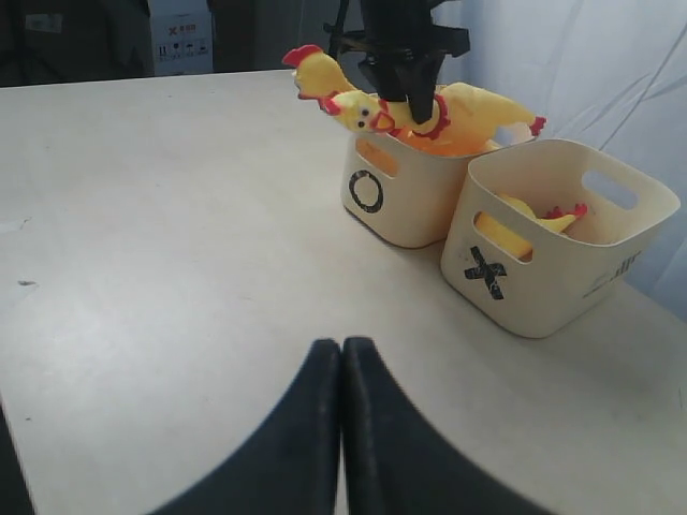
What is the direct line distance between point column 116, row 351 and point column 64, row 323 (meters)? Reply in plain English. The distance from point column 116, row 351 to point column 64, row 323 is 0.061 m.
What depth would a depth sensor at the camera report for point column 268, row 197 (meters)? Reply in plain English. In camera coordinates, point column 268, row 197 has a depth of 0.725 m.
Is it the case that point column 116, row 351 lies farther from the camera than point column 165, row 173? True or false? false
